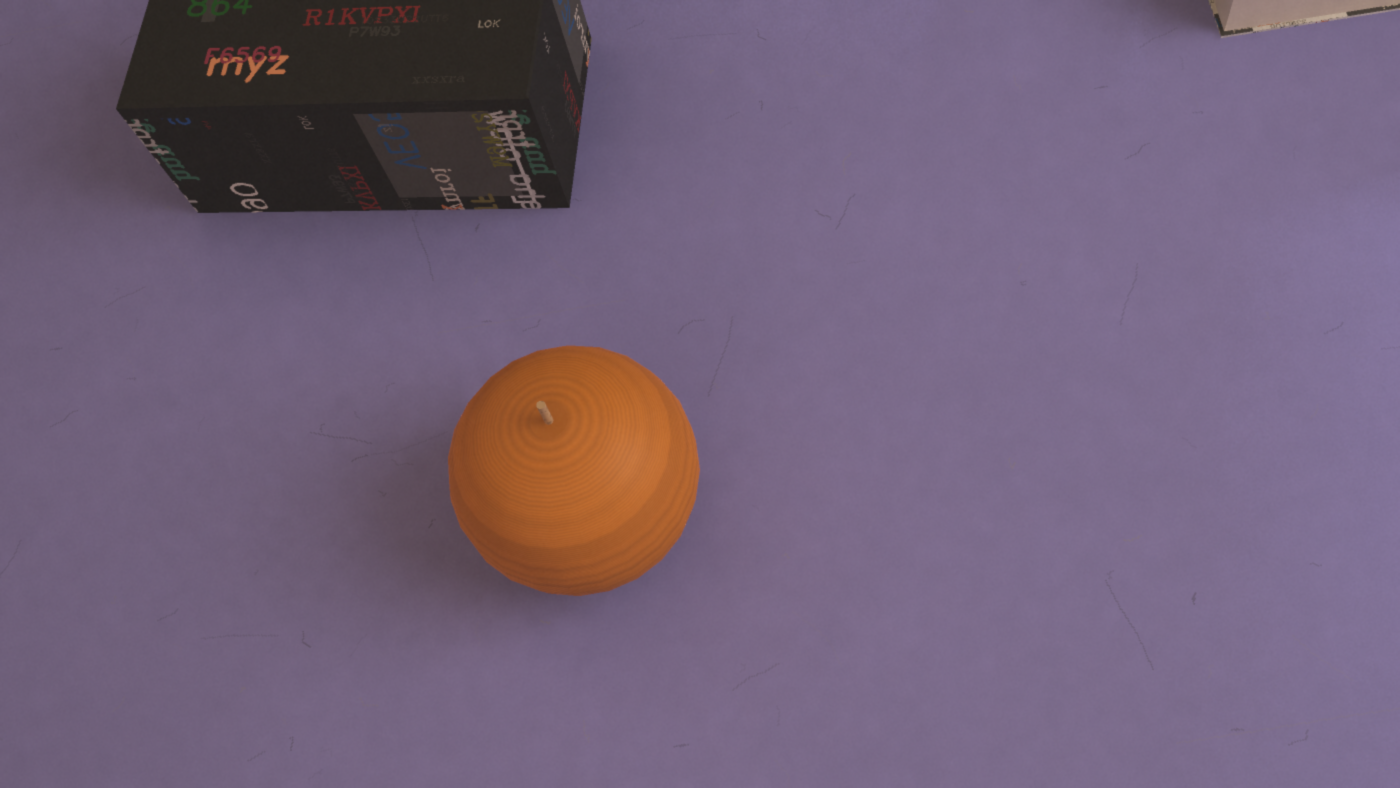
- How far from the camera would you say the box at <361, 102> is, in cm? Just the number.
= 47.2
- I need to know if the spot at <597, 371> is closer than 80 cm to the camera.
= Yes.
- Given 100 cm, is the spot at <594, 45> nearer the camera than that?
= Yes.
- How far is the spot at <197, 159> from me, looking through this camera, in cm? Just the number.
= 50.8
- is the camera less than 80 cm away from the spot at <114, 80>
= Yes.
- From this vantage point, how far off is the spot at <474, 175>, in cm? Just the number.
= 50.5
